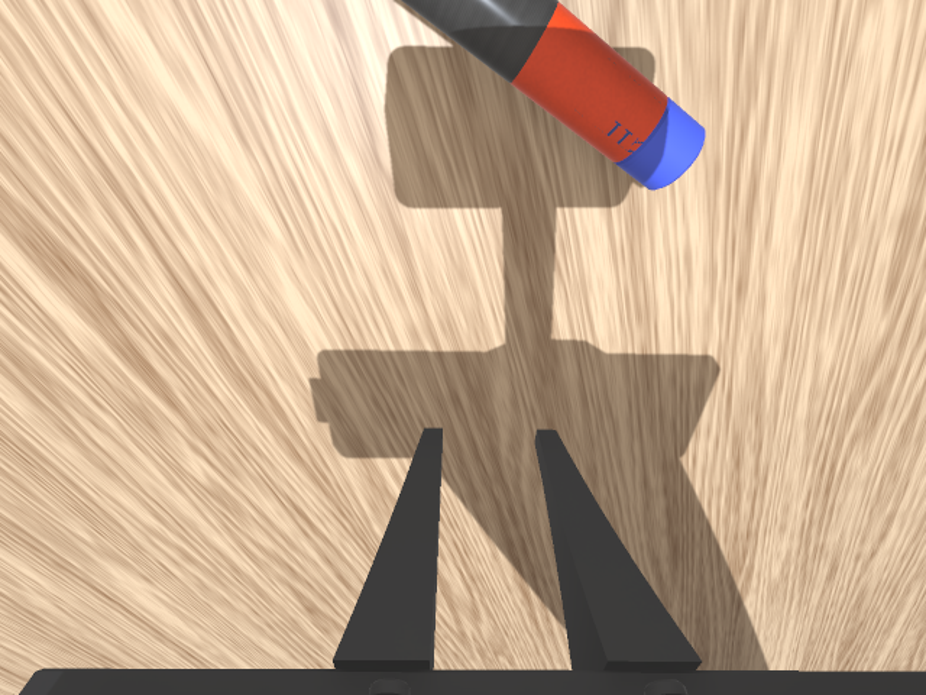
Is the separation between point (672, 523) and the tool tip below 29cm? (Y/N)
Y
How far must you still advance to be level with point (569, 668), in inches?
1.2in
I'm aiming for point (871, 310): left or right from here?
Right
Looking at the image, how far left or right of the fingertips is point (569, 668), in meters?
Right: 0.060m
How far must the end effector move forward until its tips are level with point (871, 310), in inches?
1.4in
